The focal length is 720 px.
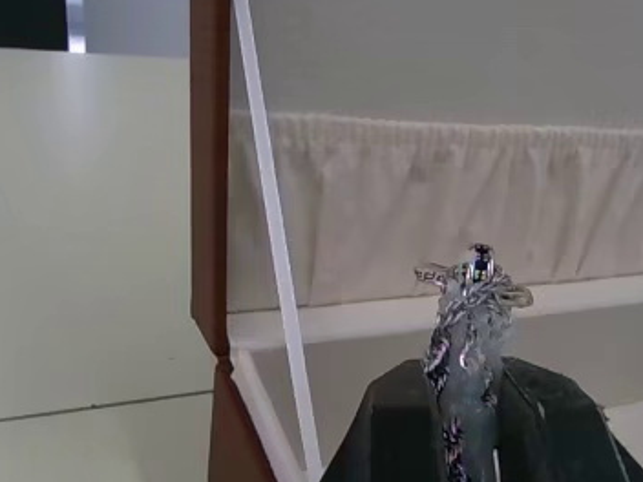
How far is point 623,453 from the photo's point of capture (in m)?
0.069

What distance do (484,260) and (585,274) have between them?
193mm

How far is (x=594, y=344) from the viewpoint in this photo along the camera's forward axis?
0.876ft

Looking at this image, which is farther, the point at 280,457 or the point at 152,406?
the point at 152,406

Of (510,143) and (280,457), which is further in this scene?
(510,143)

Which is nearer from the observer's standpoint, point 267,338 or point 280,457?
point 280,457

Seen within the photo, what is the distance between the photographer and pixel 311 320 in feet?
0.772

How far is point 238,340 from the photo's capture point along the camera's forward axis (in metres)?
0.215

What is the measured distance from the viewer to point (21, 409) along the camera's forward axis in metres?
0.262

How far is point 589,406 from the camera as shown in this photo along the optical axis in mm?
77

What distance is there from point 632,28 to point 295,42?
128 millimetres

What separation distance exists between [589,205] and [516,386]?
21.0cm

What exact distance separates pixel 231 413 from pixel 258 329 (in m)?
0.035

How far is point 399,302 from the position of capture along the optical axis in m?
0.253

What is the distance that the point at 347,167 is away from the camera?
23.2cm

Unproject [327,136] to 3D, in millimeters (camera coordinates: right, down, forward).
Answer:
(2, -32, 227)

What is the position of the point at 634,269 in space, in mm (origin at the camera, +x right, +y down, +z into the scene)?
(133, 11, 296)
